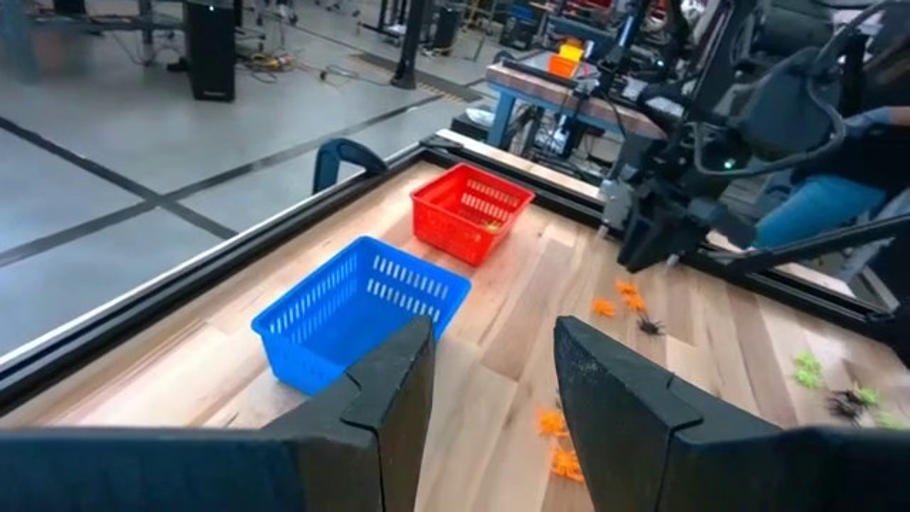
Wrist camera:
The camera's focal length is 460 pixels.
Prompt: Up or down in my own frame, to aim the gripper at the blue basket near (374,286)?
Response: down

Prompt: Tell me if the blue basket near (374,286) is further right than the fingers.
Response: nope

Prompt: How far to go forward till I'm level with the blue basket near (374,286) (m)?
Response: 0.307

